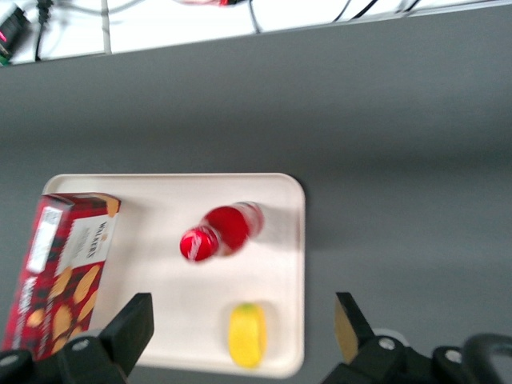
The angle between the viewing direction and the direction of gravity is 8 deg.
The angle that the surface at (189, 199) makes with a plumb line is 89 deg.
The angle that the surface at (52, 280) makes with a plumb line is 2 deg.
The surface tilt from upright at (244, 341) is 89 deg.
